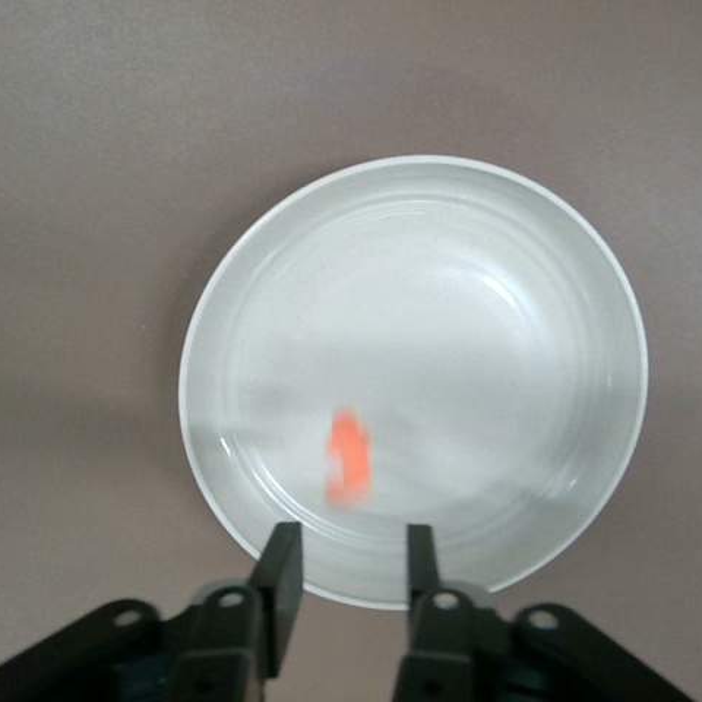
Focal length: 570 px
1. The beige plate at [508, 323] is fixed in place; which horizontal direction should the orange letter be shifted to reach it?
right
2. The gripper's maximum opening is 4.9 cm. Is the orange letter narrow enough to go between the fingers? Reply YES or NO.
YES.
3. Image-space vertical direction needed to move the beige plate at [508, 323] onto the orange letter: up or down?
down
